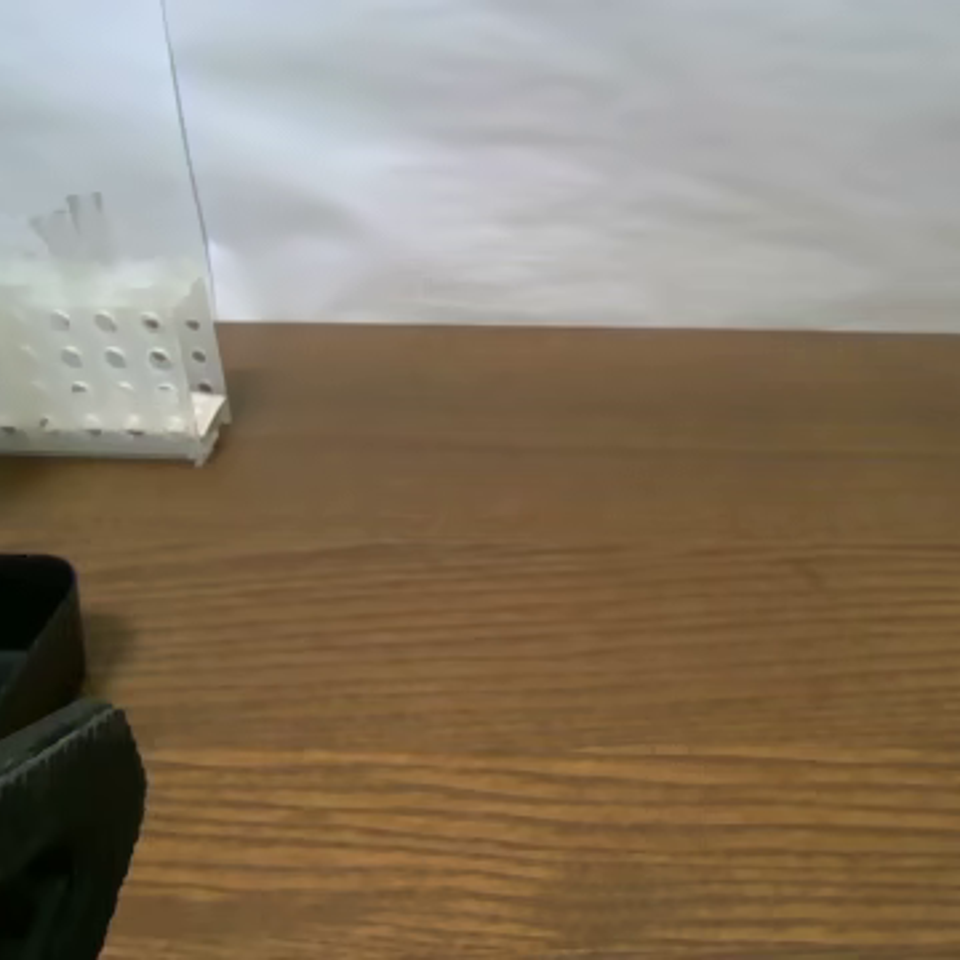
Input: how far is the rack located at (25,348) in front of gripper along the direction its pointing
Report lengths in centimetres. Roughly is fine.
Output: Approximately 33 cm
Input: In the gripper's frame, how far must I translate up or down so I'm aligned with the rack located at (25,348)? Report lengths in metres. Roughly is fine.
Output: 0.07 m down
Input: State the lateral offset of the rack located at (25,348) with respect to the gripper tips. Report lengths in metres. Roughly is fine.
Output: 0.27 m left
